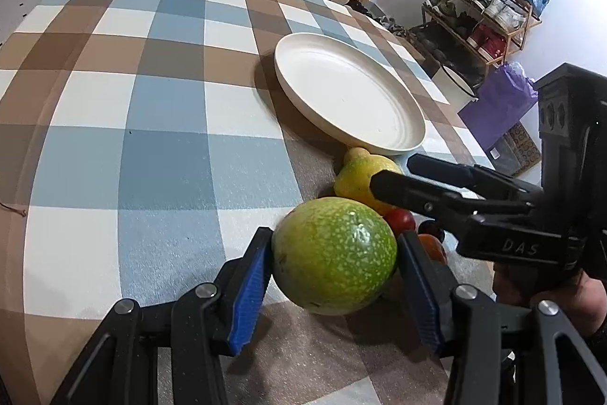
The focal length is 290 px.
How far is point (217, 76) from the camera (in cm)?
28.1
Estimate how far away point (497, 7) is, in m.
1.388
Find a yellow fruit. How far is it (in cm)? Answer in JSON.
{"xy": [353, 180], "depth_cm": 23.2}
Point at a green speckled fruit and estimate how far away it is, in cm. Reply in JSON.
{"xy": [335, 251], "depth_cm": 9.7}
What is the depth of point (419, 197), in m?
0.165
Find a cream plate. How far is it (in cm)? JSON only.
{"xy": [340, 89], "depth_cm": 37.7}
